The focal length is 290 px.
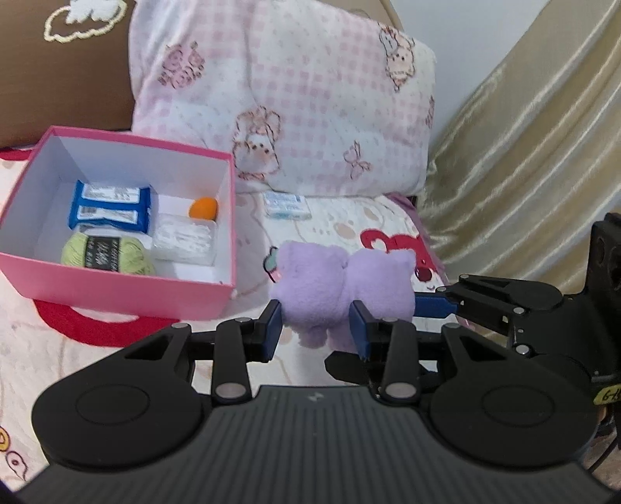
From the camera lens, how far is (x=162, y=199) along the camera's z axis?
1.338ft

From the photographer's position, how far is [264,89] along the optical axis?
1.397 ft

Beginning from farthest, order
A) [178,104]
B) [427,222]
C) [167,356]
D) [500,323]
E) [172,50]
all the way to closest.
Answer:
[427,222]
[178,104]
[172,50]
[500,323]
[167,356]

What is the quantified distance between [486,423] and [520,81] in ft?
3.367

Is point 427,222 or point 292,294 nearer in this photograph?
point 292,294

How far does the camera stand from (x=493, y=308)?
151 millimetres

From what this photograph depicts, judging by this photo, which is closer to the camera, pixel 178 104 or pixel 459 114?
pixel 178 104

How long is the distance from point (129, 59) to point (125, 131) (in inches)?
5.67

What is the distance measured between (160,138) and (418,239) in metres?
0.560

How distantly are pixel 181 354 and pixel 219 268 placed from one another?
0.285 meters

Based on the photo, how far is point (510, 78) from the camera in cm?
67.4

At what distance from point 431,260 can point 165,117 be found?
1.942 ft

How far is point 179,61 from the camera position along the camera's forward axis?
1.097ft

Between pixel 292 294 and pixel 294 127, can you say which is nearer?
pixel 292 294

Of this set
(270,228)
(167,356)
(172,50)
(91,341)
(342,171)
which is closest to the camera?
(167,356)

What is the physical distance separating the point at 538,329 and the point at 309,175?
46.2 centimetres

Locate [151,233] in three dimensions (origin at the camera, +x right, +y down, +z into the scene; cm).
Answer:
(-22.7, -0.7, 36.4)

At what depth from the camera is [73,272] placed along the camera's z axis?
0.657 ft

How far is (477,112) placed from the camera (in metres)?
0.794

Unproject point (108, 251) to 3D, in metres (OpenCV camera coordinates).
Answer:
(-0.218, 0.014, 0.253)

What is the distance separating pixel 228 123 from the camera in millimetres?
417

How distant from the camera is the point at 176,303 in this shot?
0.929 feet

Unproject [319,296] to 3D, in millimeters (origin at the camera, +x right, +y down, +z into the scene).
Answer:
(3, 31, 154)
